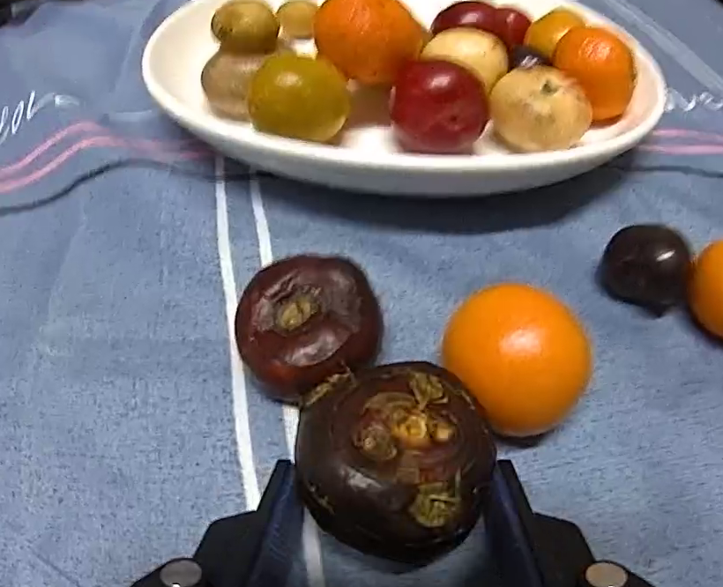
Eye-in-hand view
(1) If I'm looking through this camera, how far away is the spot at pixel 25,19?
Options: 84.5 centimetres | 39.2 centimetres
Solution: 39.2 centimetres
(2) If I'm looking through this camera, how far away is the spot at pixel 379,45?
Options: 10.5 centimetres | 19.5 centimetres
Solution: 19.5 centimetres
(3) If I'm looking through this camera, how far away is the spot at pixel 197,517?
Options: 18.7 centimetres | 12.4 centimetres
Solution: 12.4 centimetres
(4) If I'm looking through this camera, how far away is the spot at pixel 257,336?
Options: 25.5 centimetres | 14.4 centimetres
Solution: 14.4 centimetres
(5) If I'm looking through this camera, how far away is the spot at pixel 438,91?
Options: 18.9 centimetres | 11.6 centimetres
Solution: 18.9 centimetres
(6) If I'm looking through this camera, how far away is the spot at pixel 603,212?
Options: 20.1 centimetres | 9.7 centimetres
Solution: 20.1 centimetres
